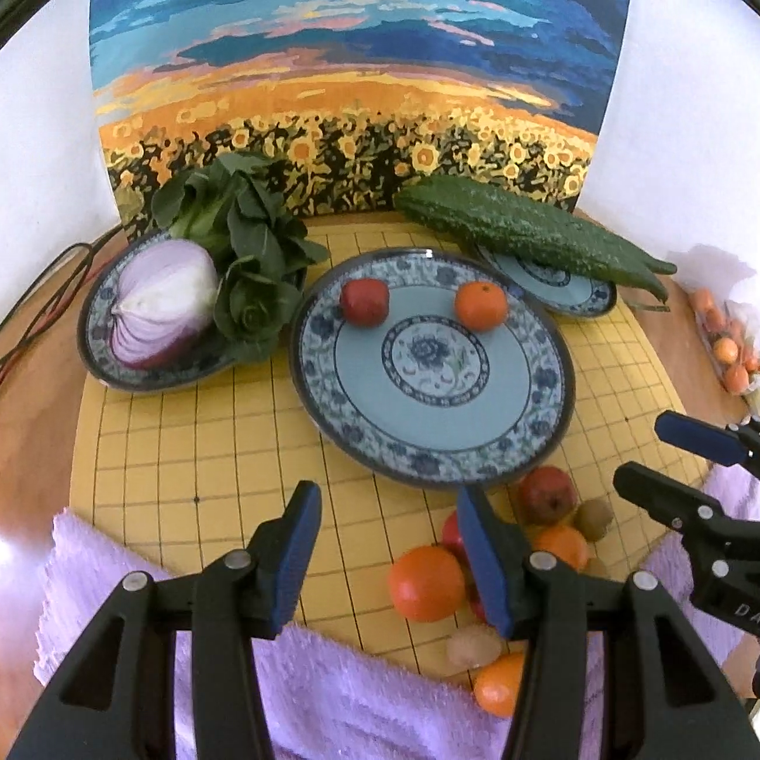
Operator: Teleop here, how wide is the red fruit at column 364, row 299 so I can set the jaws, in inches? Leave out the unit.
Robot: 1.1
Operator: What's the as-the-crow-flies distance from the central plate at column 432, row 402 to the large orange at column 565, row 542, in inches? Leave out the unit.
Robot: 4.1
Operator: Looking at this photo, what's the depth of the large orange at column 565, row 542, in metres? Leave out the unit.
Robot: 0.147
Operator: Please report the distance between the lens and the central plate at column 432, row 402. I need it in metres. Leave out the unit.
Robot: 0.201
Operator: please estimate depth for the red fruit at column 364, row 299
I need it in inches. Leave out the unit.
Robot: 7.8
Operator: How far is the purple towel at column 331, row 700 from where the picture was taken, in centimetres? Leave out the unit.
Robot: 11.8
